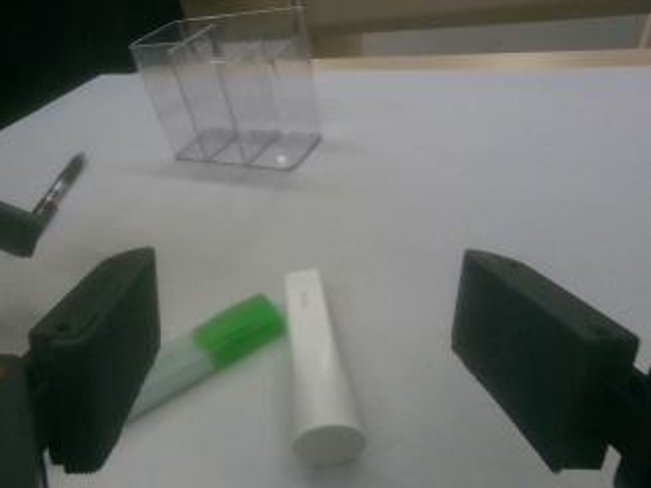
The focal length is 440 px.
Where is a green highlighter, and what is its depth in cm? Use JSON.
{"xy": [247, 326], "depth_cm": 21.1}
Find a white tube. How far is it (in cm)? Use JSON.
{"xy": [330, 436], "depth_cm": 15.4}
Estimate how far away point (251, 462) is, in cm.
17.4
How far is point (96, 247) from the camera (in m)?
0.321
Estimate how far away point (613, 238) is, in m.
0.220
